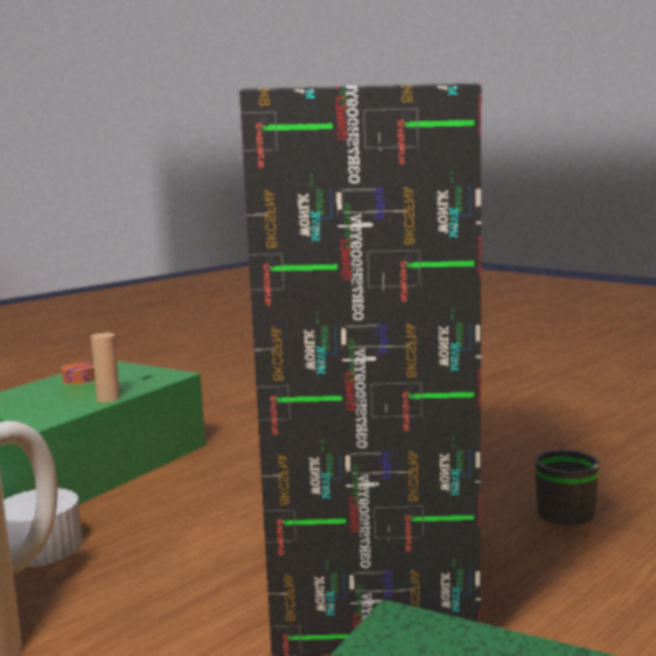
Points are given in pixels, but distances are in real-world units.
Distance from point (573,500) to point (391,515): 0.163 meters
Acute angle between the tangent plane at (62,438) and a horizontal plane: 90 degrees
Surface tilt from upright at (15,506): 90 degrees
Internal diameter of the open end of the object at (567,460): 0.032 meters
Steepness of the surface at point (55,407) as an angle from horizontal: 0 degrees
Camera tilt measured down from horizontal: 12 degrees
